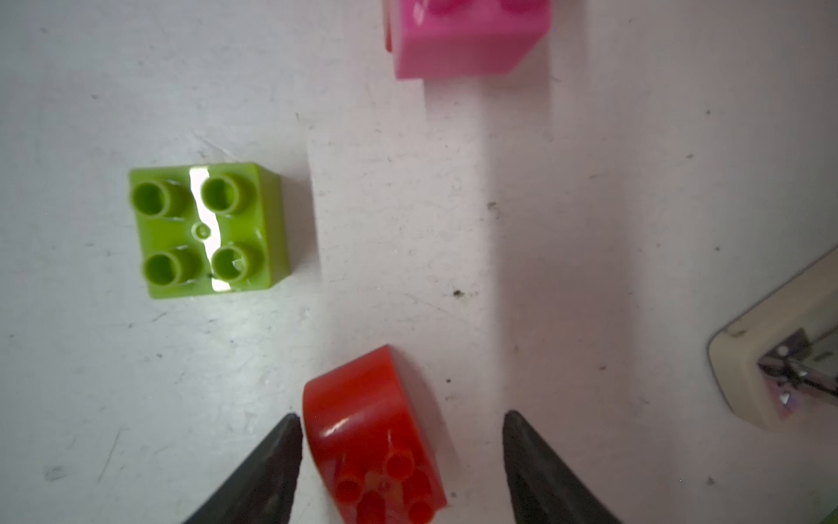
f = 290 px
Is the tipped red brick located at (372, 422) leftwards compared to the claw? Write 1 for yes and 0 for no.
1

